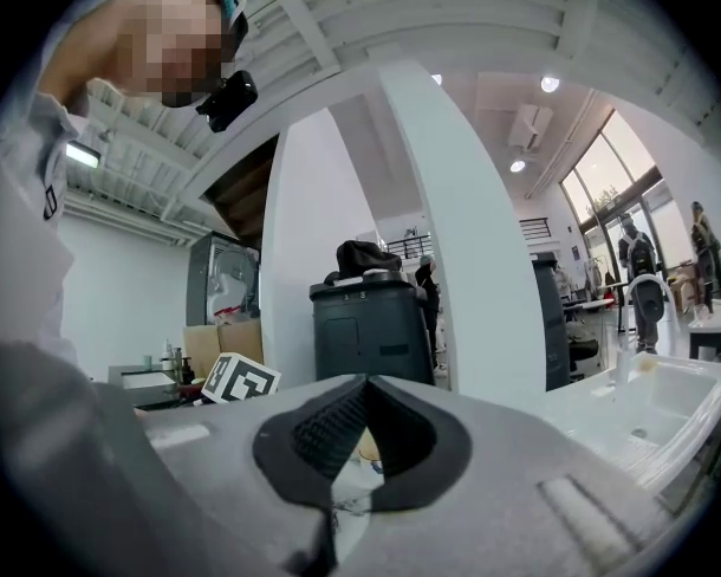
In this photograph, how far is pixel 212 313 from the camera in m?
1.217

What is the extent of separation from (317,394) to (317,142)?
2.107 metres

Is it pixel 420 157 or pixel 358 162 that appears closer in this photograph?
pixel 420 157

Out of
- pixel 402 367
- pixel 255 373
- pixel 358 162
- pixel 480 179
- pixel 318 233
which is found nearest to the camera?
pixel 255 373

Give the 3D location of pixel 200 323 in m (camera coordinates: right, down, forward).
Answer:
(-1.335, 0.292, 1.191)

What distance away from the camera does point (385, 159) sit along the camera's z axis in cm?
465.8

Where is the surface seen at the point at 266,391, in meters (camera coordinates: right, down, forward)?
(-0.113, 0.124, 0.183)

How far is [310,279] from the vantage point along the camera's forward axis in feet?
3.821

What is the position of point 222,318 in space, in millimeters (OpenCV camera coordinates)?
(-926, 204, 1027)

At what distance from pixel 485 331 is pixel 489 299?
6.8 cm

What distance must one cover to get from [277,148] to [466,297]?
152.1 centimetres

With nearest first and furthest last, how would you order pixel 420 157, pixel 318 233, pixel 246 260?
pixel 420 157
pixel 318 233
pixel 246 260

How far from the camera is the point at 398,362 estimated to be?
69.1cm

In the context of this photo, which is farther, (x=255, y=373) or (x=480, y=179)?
(x=480, y=179)

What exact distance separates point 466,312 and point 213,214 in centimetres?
289.4

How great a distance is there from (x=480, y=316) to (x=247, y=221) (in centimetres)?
266.0

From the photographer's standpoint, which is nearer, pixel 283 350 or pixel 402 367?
pixel 402 367

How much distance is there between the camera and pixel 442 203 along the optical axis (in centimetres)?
38.8

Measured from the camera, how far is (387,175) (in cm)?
515.0

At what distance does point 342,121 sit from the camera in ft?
11.915

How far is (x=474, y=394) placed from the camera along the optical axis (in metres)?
0.311

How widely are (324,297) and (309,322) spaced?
328mm

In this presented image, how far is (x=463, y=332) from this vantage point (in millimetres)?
340
